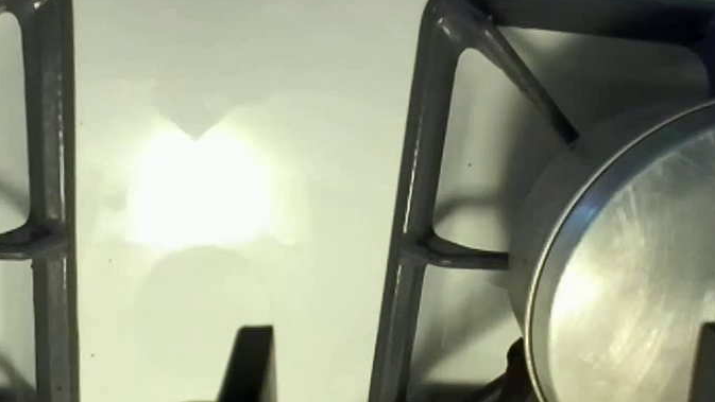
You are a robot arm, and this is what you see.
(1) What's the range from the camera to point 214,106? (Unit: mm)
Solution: 331
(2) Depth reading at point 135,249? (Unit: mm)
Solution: 341
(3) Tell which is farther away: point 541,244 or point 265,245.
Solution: point 265,245
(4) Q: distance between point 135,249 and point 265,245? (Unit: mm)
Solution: 57
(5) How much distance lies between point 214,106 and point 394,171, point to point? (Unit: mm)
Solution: 85
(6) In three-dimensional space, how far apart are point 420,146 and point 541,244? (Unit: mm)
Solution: 80
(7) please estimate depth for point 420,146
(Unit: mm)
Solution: 346
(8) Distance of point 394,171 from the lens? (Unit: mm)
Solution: 353
